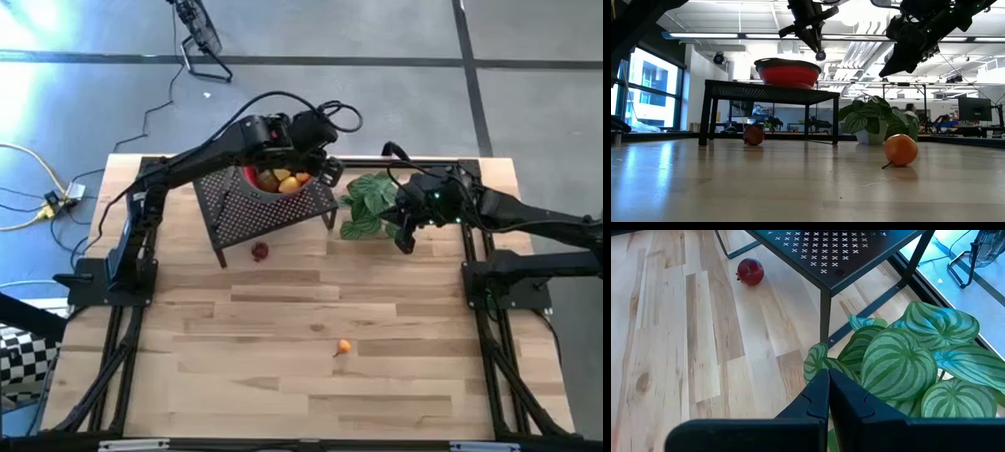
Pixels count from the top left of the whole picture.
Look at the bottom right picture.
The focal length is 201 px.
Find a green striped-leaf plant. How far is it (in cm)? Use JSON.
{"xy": [907, 363], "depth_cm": 15.5}
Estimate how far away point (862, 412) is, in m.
0.06
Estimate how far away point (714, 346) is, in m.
0.32
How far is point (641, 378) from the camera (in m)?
0.30
